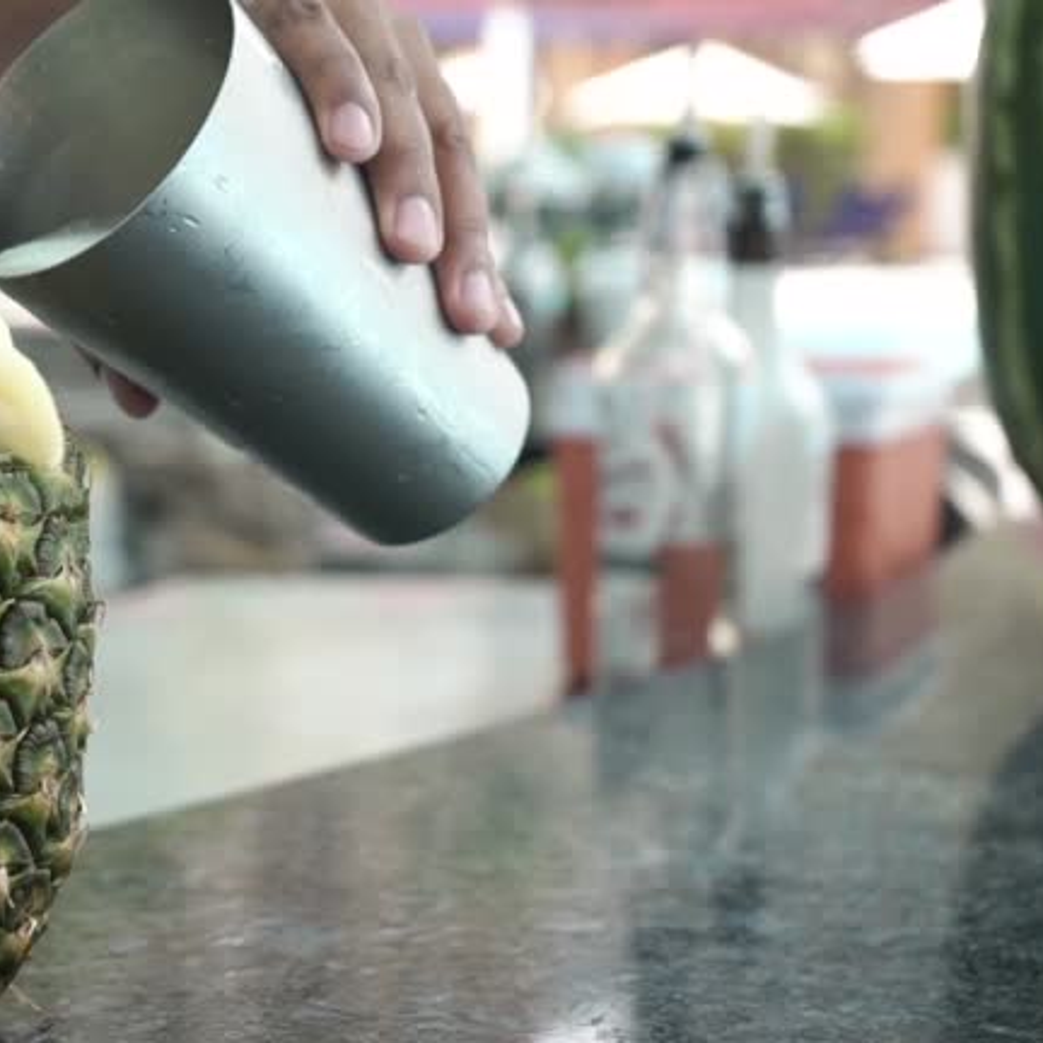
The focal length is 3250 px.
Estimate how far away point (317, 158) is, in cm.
91.9
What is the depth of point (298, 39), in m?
0.943
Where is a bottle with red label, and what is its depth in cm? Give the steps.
Position in the image: (667, 438)
Endpoints: (643, 674), (691, 129)
Size in pixels = √((691 - 643)² + (674 - 129)²) = 547 px
Physical size ≈ 27.8 cm
Distance = focal length × physical size / size in pixels = 3250 × 27.8 / 547 = 165.2 cm
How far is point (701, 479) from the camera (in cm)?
162.0
